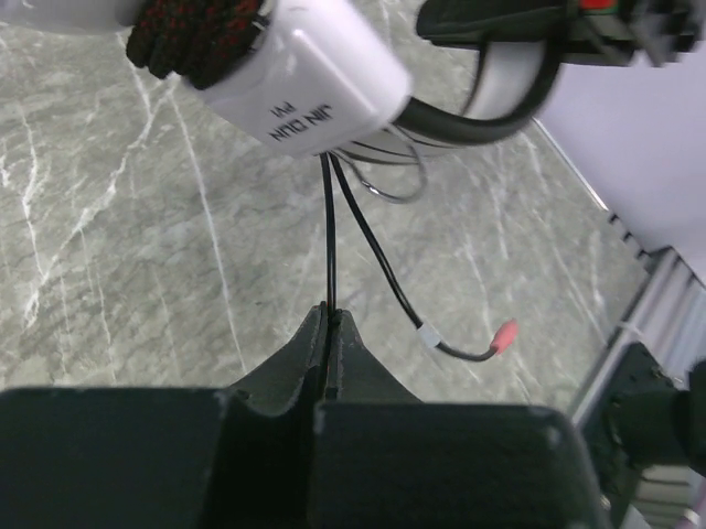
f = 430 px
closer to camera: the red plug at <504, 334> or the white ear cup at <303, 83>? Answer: The white ear cup
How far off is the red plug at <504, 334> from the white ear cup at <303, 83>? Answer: About 35.3 cm
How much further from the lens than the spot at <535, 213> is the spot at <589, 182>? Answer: About 11.6 cm
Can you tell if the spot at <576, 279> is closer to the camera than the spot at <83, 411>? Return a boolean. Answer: False
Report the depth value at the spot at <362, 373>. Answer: About 9.0 cm
